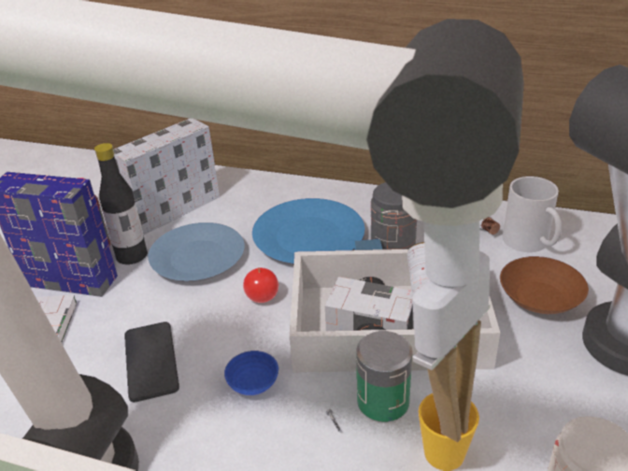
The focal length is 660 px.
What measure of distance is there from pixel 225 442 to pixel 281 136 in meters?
0.785

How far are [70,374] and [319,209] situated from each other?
0.675 metres

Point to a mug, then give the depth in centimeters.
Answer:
(531, 215), 115.3 centimeters

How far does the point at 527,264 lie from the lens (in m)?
1.134

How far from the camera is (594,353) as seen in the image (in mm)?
978

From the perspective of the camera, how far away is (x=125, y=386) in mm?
984

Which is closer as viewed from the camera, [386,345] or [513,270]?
[386,345]

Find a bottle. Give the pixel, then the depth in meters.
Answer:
[120,209], 1.156 meters

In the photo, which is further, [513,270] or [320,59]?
[513,270]

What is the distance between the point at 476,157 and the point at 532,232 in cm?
82.0

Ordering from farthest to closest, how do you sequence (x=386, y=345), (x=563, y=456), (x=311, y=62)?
(x=386, y=345) > (x=563, y=456) > (x=311, y=62)

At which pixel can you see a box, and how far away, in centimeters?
[368,306], 99.4 centimeters

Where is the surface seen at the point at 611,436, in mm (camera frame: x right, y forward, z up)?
(323, 718, -218)

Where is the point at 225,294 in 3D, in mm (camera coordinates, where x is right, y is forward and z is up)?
(-154, 1144, -103)

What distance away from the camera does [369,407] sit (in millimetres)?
898

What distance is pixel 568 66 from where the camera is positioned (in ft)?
3.984

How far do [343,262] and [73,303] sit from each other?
0.471 metres

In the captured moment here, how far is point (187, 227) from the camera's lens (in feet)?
4.214

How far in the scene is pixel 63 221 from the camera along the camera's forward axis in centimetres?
106.6

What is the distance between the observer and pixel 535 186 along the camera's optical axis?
3.954ft
